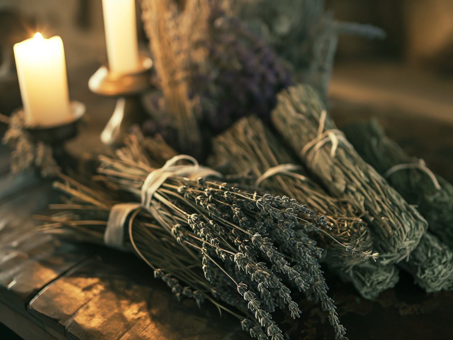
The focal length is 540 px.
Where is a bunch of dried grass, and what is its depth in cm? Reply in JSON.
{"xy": [362, 188], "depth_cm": 48.7}
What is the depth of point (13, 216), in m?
0.579
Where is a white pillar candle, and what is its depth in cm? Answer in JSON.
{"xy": [43, 82], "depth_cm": 59.1}
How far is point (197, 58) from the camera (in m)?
0.624
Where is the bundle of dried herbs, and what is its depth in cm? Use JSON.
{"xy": [218, 237], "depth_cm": 45.6}
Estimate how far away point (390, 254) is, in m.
0.455
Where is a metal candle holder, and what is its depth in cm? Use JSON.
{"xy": [124, 98], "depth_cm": 70.4}
